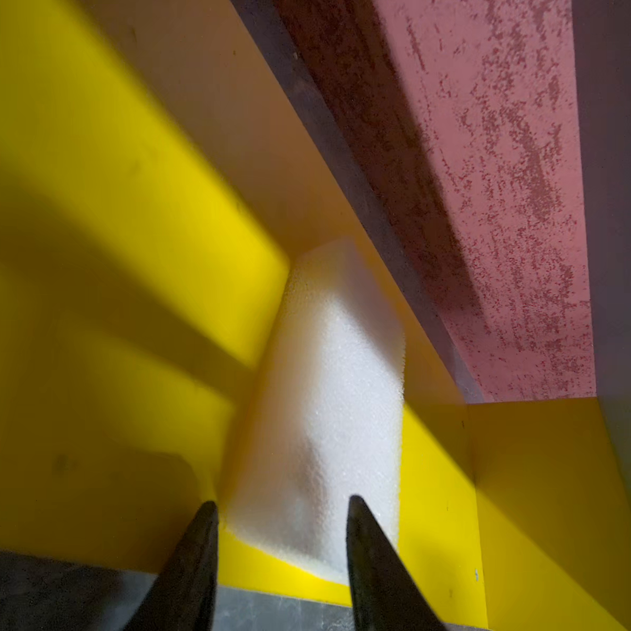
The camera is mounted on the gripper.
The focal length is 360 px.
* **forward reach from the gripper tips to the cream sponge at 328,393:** 0.046 m
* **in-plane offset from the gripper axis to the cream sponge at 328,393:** Right 0.018 m / up 0.002 m
